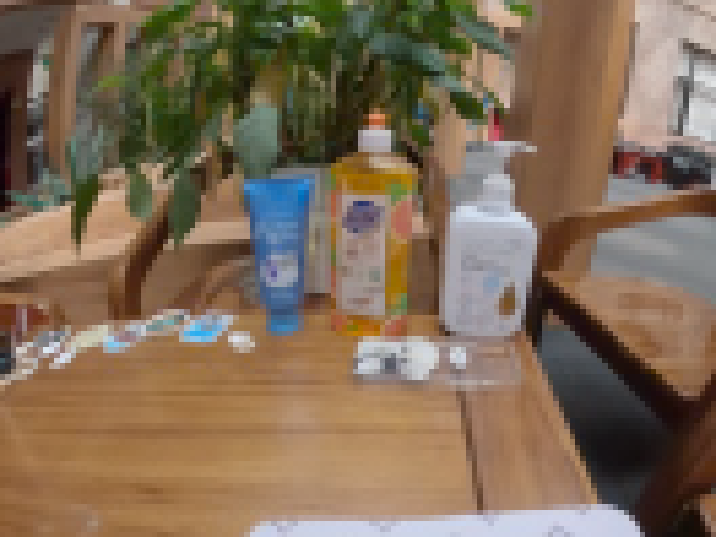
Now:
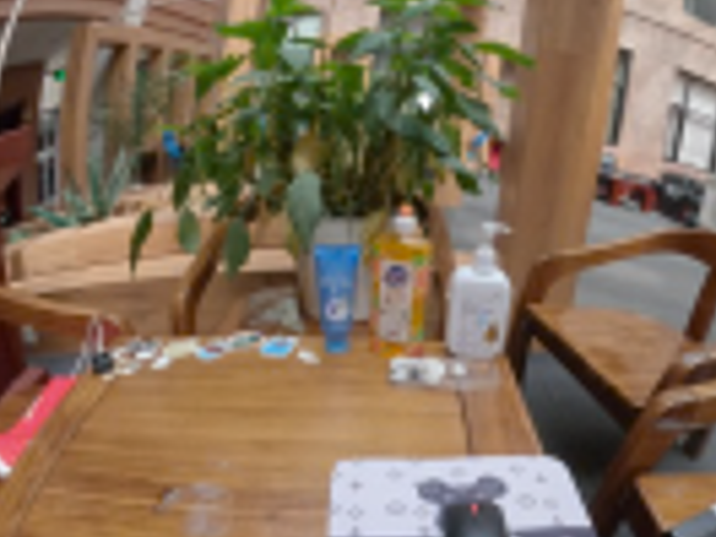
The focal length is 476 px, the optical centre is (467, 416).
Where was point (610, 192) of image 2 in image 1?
[616, 164]
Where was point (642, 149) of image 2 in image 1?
[648, 121]
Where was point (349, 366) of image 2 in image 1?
[297, 354]
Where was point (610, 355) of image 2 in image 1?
[643, 332]
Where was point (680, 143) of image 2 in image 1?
[686, 116]
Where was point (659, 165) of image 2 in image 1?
[665, 137]
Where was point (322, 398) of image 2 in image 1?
[248, 407]
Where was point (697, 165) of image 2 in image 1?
[703, 138]
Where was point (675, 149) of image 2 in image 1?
[681, 122]
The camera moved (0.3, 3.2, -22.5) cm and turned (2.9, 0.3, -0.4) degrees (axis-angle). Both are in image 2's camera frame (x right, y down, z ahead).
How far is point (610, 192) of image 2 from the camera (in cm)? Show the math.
Match in image 1: (616, 164)
Lens distortion: too large to triangulate
Estimated depth: about 601.9 cm
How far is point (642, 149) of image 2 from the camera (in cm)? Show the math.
Match in image 1: (648, 121)
Lens distortion: too large to triangulate
Estimated depth: about 602.1 cm
